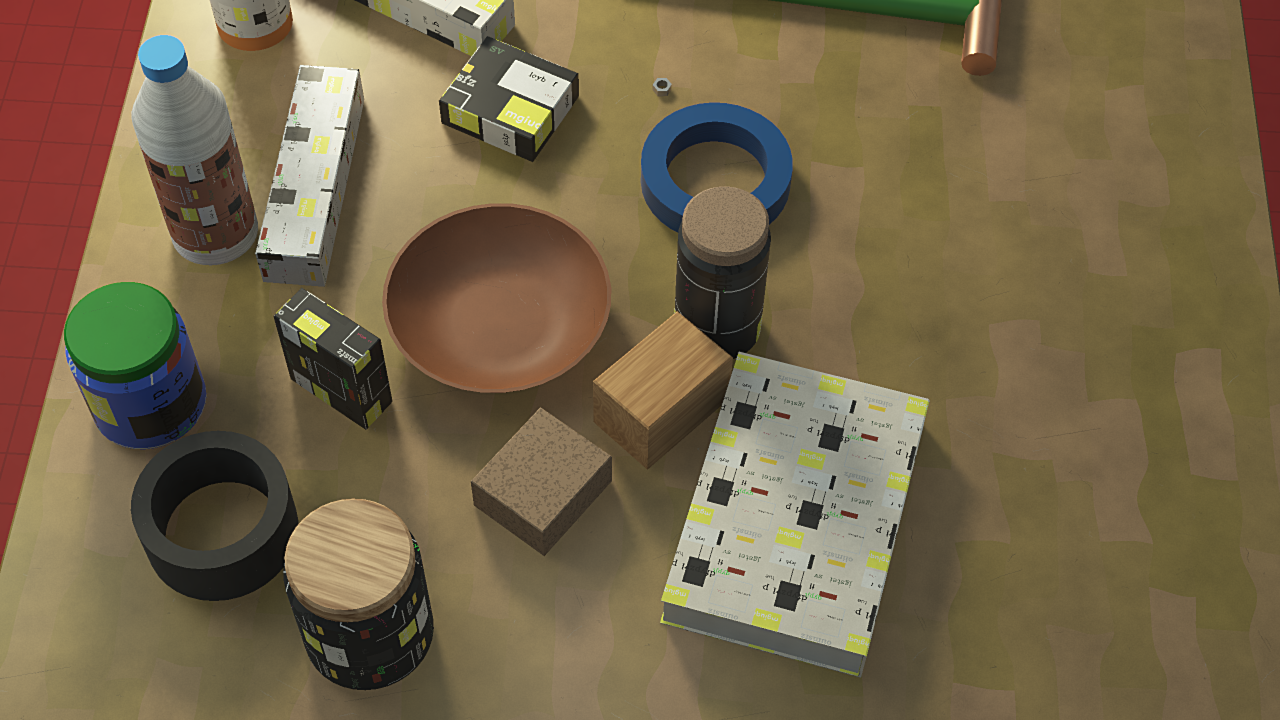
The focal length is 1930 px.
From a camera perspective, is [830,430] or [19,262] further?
[19,262]

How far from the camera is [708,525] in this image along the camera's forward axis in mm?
1262

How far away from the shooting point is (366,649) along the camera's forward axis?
46.35 inches

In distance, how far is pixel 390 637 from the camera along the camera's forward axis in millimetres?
1177

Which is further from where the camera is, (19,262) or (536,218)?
(19,262)

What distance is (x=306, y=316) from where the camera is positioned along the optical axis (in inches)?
50.76

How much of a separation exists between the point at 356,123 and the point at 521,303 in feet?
0.681

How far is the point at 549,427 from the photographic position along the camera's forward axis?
4.263ft

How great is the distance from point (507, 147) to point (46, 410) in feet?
1.277

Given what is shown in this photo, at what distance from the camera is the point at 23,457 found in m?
2.050

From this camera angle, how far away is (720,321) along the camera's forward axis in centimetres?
132.1

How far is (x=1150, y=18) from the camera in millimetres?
1549

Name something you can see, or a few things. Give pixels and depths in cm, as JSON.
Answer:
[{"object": "box", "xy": [310, 176], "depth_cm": 140.9}]

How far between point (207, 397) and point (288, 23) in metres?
0.342

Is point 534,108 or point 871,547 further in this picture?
point 534,108

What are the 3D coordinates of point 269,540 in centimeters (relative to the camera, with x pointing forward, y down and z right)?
(124.1, 11.6, -23.9)

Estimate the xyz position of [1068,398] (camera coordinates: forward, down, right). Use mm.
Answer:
(1358, 27, 302)

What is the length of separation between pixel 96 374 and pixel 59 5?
128.2 cm
